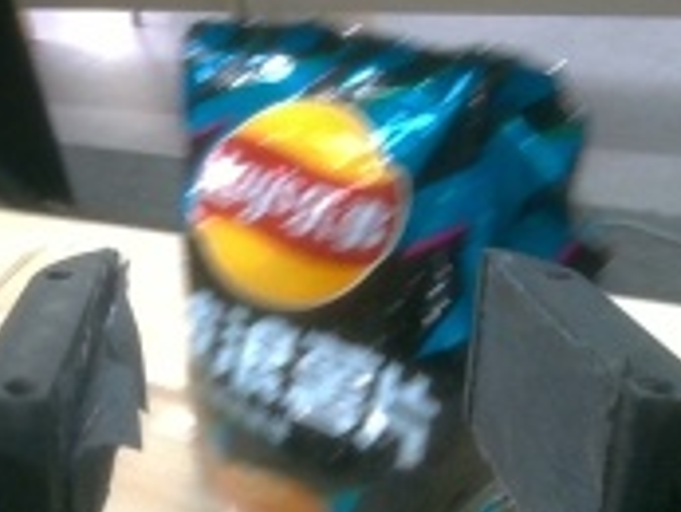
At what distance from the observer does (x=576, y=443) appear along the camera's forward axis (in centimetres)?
8.3

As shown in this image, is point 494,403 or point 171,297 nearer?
point 494,403

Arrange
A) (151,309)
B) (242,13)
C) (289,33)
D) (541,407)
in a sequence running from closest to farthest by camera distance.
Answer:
(541,407) < (289,33) < (151,309) < (242,13)

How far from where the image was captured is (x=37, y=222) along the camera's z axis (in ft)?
1.801

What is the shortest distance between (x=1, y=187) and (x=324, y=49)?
1.377 m

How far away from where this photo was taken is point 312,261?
0.231 metres

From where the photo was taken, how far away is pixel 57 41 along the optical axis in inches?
100.13

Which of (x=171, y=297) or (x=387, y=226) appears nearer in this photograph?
(x=387, y=226)

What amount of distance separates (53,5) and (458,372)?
1.830 m

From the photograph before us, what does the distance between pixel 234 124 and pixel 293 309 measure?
57 mm

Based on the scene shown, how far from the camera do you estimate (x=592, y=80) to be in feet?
6.411

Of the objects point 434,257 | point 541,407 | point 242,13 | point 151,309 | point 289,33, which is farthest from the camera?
point 242,13

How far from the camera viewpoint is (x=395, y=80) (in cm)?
22.7

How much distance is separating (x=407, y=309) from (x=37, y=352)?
154 millimetres

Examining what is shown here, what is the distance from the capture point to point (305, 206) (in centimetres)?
23.1

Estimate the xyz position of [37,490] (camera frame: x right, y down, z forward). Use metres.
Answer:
(-0.025, 0.020, 0.069)

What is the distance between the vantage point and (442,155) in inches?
8.53

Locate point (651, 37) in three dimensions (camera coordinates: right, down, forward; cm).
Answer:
(70.5, -50.4, 209.0)

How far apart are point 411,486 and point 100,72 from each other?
2257 millimetres

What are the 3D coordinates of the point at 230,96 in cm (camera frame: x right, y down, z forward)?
(-3.3, -4.7, 25.2)

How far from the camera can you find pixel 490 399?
0.104 meters

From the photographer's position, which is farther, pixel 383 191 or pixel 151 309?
pixel 151 309

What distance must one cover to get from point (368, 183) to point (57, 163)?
136.3cm
